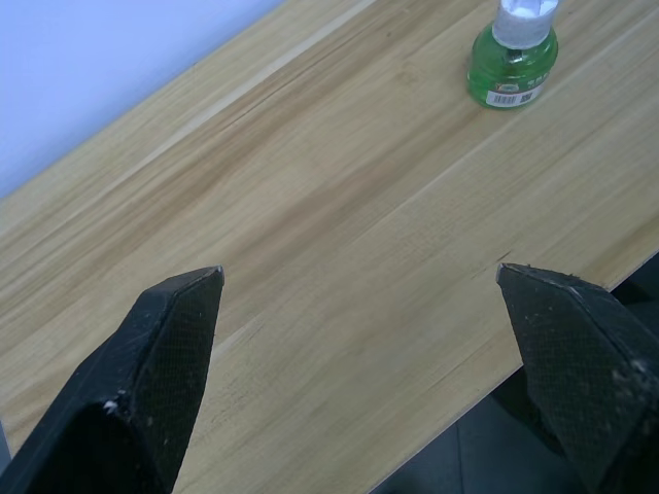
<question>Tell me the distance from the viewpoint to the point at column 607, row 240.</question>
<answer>From where the picture was taken, the point at column 607, row 240 is about 19.9 cm away.</answer>
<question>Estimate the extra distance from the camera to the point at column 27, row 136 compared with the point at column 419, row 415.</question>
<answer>Measured from the camera, the point at column 27, row 136 sits behind the point at column 419, row 415 by 8.7 cm.</answer>
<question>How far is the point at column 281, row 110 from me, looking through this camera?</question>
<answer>The range from the camera to the point at column 281, row 110 is 27.7 cm.</answer>
